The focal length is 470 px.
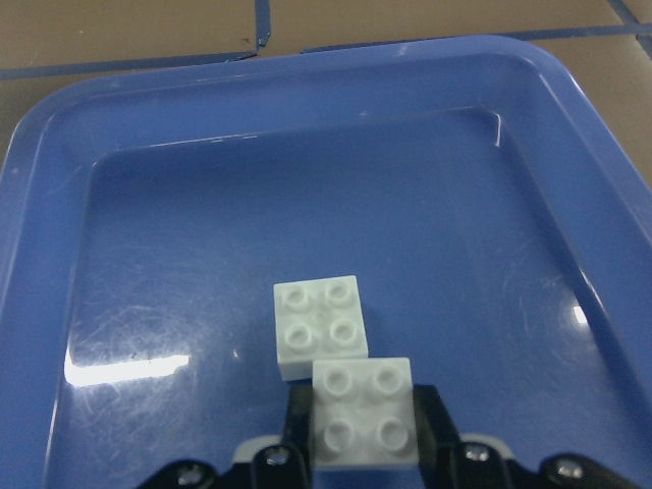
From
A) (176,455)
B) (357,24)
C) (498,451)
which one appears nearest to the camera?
(498,451)

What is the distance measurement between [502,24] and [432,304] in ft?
0.70

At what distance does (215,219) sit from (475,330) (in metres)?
0.13

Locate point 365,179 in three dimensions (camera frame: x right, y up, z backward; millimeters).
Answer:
(16, 30, -233)

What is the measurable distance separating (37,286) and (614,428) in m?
0.23

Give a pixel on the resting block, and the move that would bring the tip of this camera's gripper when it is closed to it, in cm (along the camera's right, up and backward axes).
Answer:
[319, 327], offset (-1.5, 2.9, -1.0)

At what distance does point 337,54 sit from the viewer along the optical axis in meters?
0.24

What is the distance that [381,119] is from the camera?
0.842 feet

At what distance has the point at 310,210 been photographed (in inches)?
8.80

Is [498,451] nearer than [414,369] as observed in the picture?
Yes

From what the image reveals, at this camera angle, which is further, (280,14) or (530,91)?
(280,14)

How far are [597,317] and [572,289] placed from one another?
0.047 ft

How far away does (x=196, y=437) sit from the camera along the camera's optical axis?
168 millimetres

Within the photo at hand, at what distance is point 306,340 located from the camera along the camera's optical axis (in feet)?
0.54

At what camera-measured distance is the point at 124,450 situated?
0.17 meters

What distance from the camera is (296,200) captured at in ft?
0.75

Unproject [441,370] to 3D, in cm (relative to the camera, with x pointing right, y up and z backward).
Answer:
(4.2, -4.9, -18.0)

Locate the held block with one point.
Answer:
(364, 413)

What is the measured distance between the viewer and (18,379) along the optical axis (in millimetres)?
169
